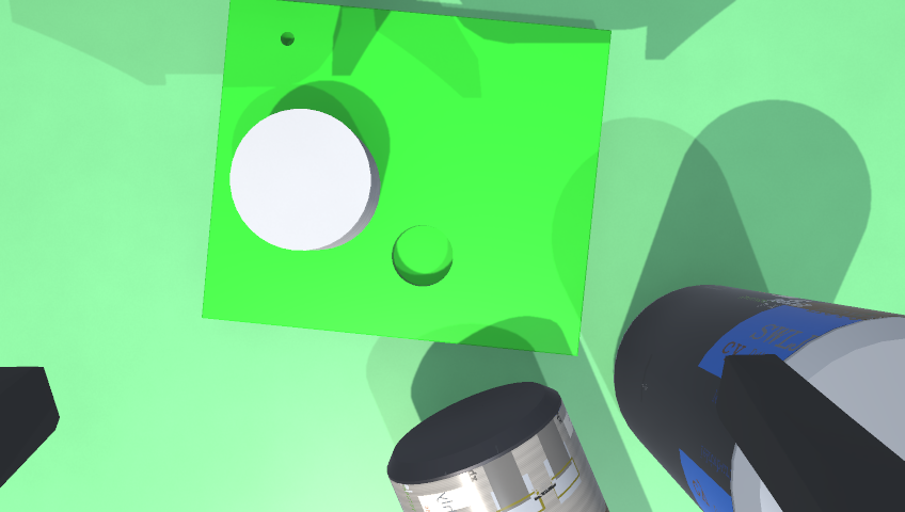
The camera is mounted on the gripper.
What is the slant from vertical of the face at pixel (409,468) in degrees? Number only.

29

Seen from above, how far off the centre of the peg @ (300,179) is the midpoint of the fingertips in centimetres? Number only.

6.3

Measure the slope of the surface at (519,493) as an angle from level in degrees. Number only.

16

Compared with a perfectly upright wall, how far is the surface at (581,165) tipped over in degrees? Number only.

90

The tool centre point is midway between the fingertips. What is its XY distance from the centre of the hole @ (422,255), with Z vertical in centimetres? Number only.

1.8

